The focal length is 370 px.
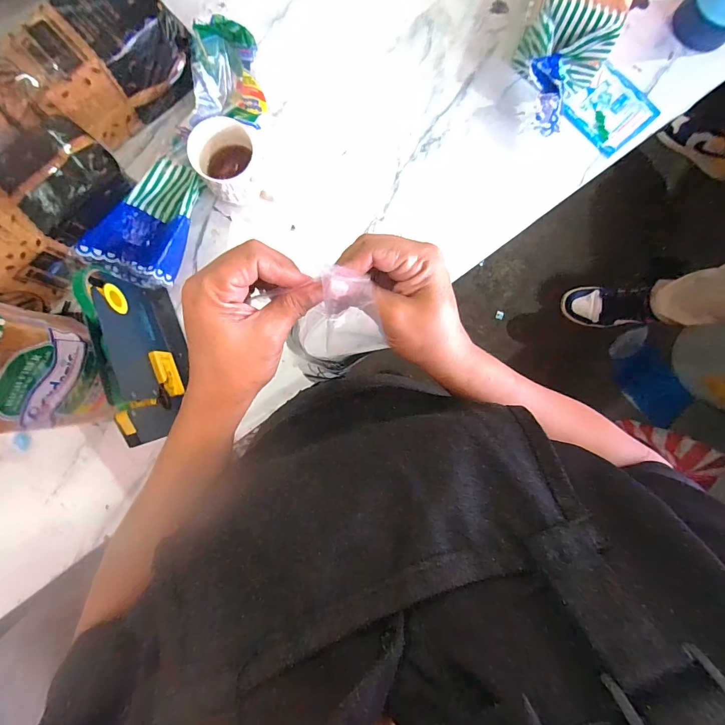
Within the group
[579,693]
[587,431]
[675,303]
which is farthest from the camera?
[675,303]

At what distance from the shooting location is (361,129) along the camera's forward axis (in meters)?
0.586

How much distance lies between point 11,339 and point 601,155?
2.571 ft

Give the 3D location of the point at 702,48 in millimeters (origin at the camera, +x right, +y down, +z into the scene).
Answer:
(521, -481, 575)

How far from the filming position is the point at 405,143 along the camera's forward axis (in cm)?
58.0

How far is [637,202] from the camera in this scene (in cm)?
100.2

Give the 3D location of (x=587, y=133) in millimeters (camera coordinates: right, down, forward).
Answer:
(343, -349, 572)

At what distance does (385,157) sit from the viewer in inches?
22.89

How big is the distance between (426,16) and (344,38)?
13.2 centimetres

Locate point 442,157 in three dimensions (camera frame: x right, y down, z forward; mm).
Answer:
(122, -313, 573)

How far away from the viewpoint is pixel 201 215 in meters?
0.557

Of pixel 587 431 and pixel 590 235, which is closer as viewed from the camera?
pixel 587 431

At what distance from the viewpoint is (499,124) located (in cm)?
56.6

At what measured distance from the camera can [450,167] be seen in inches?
22.54

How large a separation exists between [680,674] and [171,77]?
2.437 feet

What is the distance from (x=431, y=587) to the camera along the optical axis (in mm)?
166

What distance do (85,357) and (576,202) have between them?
1290 mm

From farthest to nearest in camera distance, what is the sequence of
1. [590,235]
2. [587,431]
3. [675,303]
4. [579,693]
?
[590,235] → [675,303] → [587,431] → [579,693]

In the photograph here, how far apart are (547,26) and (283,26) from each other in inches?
15.32

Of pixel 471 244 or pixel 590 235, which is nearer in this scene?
pixel 471 244

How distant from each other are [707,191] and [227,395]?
44.45 inches

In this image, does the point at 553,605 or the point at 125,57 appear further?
the point at 125,57

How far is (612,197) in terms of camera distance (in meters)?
1.064
